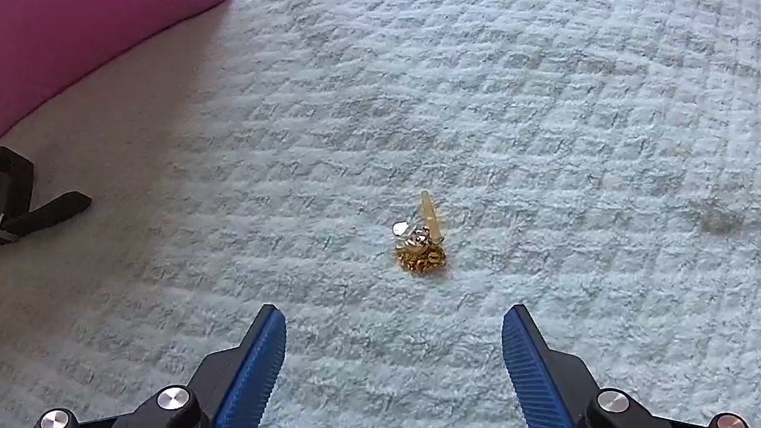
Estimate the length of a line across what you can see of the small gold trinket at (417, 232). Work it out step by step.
Actual size: about 1.8 cm
Edge pixels: (395, 238), (439, 228)
Size in pixels = sqrt((439 - 395)^2 + (238 - 228)^2) = 45 px
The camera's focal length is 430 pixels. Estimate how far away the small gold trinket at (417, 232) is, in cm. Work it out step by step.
Distance = focal length * actual size / size in pixels = 430 * 1.8 / 45 = 17.2 cm
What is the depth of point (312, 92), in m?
0.218
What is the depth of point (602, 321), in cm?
14.5
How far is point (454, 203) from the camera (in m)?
0.177
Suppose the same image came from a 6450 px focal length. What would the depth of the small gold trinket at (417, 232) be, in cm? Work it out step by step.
Distance = focal length * actual size / size in pixels = 6450 * 1.8 / 45 = 258.0 cm
